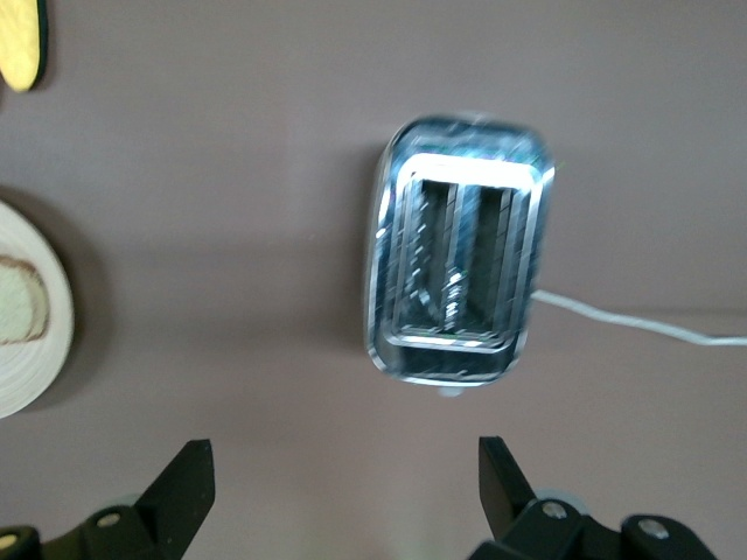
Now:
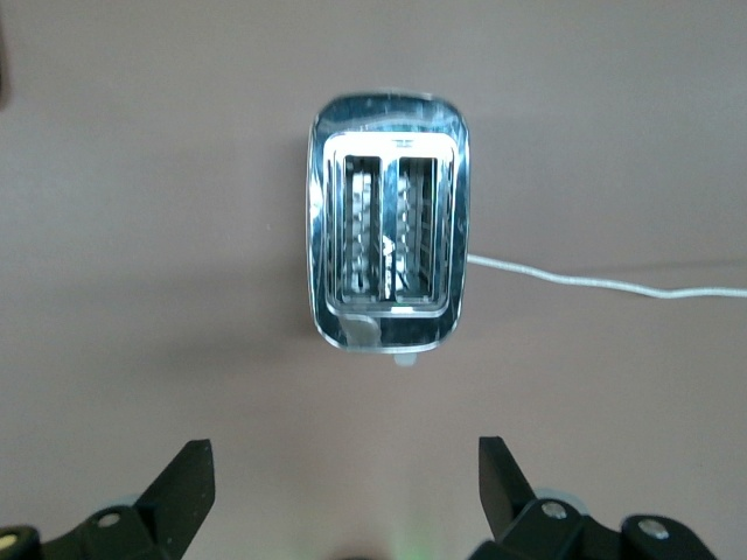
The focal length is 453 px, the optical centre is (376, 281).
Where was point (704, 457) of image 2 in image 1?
[726, 508]
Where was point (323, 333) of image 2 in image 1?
[374, 355]
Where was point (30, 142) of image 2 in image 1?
[74, 125]
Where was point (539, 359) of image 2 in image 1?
[573, 395]
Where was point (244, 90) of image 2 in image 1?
[303, 92]
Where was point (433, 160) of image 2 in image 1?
[510, 190]
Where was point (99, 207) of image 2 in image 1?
[138, 198]
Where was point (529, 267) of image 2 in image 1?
[573, 302]
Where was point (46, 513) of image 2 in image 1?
[49, 511]
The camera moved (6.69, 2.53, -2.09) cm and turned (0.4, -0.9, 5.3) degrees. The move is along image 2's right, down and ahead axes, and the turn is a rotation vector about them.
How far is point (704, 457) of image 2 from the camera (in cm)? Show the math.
Same point in image 1: (726, 508)
Lens distortion: small
Corrected for the turn = (726, 508) rotated by (-0.4, 0.9, -5.3) degrees = (759, 481)
Shift in x = 759 - 704 = 55 px
Pixels from centre = 759 - 376 = 383 px
Depth = (focal length × move right - pixels from centre × move ahead) / shift = (453 × 6.69 - 383 × (-2.09)) / 55 = (3030.57 - (-800.47)) / 55 = 3831.04 / 55 = 69.7 cm
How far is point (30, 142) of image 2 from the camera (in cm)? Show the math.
Same point in image 1: (74, 125)
Lens distortion: small
Corrected for the turn = (74, 125) rotated by (-0.4, 0.9, -5.3) degrees = (72, 158)
Shift in x = 72 - 30 = 42 px
Pixels from centre = 72 - 376 = -304 px
Depth = (focal length × move right - pixels from centre × move ahead) / shift = (453 × 6.69 - (-304) × (-2.09)) / 42 = (3030.57 - 635.36) / 42 = 2395.21 / 42 = 57.0 cm
